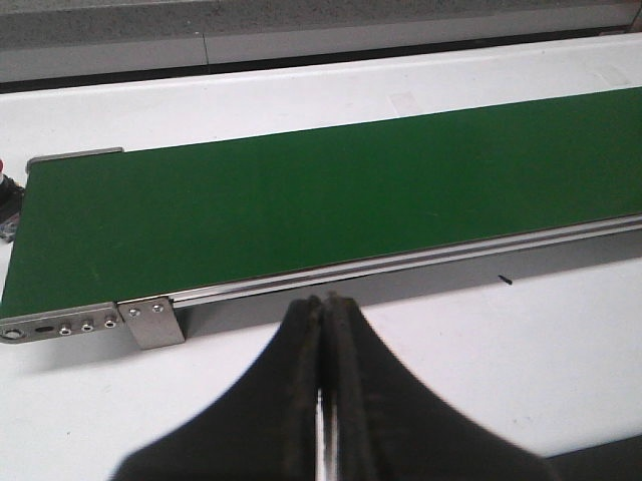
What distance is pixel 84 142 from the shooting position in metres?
0.53

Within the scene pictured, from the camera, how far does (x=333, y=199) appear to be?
39.8 centimetres

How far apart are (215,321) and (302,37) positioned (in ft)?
1.21

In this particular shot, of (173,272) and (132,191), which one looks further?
(132,191)

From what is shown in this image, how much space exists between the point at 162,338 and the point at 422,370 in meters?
0.20

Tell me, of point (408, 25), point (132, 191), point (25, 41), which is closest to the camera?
point (132, 191)

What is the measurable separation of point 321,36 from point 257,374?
0.58 metres

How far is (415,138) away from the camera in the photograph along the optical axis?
446 millimetres

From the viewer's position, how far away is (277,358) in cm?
8.9

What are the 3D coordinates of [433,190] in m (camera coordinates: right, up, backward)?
(0.093, 0.023, -0.406)

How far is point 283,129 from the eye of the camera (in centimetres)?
55.4

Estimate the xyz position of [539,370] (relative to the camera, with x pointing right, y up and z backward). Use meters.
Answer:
(0.169, -0.118, -0.385)

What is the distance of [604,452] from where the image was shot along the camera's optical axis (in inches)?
13.72

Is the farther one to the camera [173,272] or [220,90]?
[220,90]

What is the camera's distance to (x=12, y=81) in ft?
1.88

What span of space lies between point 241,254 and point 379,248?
103mm

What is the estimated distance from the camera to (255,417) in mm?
69

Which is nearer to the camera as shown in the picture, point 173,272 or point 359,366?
point 359,366

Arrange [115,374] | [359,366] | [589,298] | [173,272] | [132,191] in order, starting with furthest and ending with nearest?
[589,298] > [132,191] > [115,374] > [173,272] > [359,366]

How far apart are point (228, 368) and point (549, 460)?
23.7cm

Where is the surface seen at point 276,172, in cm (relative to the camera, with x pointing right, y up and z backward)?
(-3.8, 3.8, -41.6)

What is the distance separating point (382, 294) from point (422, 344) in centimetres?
5.4

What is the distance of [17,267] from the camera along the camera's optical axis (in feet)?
1.15
